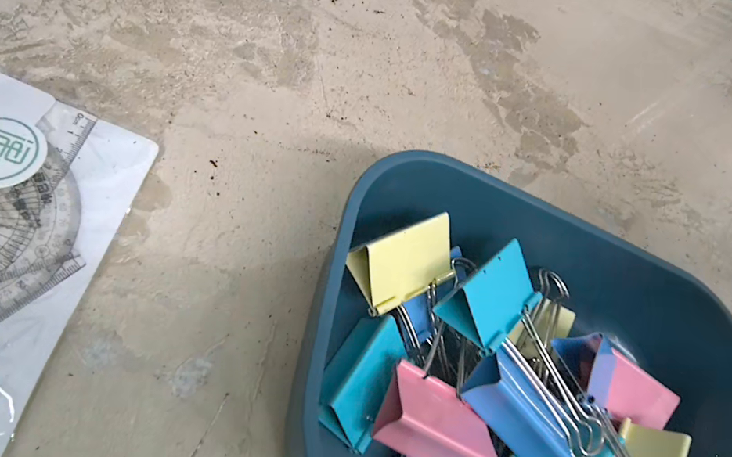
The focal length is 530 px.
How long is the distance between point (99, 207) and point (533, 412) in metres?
0.209

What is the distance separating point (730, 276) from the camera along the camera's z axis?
402 millimetres

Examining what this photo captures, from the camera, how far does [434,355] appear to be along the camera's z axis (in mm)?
256

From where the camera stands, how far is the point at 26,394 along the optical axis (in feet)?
0.632

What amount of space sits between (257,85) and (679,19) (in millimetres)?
517

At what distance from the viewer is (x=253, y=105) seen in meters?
0.291

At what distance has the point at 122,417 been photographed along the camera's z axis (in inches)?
8.03

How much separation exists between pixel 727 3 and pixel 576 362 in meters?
0.614

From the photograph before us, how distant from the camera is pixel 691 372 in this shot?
0.297 meters

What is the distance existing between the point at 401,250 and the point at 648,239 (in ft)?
0.747

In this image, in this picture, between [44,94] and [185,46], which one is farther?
[185,46]

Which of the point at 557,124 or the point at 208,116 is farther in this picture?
the point at 557,124

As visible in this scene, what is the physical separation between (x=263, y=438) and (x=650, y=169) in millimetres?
363

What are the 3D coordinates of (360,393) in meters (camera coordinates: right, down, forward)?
(-0.002, 0.069, 0.236)

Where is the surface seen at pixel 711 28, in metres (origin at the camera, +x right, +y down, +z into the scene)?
(0.403, -0.219, 0.601)

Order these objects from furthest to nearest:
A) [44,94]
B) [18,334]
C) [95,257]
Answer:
1. [44,94]
2. [95,257]
3. [18,334]

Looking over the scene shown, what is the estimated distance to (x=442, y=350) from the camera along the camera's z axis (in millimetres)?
260

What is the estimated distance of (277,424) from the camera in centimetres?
22.4

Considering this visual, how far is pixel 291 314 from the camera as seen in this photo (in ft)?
0.808

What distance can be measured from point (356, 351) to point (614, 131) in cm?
30.3

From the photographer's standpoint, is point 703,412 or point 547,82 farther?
point 547,82

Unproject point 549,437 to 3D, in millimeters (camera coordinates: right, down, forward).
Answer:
(82, 87, 235)

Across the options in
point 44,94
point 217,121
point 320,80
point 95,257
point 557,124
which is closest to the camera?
point 95,257
